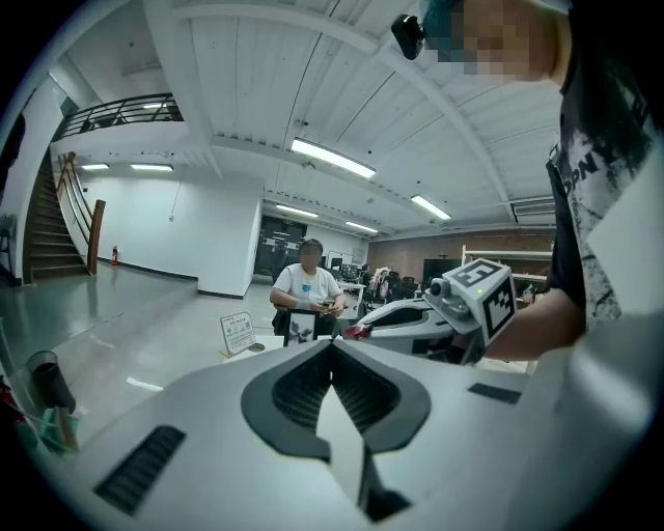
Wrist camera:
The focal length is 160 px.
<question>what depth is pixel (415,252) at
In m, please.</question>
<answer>Around 4.524 meters.</answer>
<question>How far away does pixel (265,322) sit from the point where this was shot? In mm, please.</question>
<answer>That's 2464 millimeters.</answer>
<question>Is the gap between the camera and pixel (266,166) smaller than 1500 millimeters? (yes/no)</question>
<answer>no</answer>
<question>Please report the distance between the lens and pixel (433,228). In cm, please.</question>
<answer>Roughly 410.2 centimeters.</answer>
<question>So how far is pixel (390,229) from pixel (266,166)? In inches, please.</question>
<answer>roughly 156.7 inches</answer>
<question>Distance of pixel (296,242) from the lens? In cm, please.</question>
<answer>Maybe 512.6 centimeters.</answer>
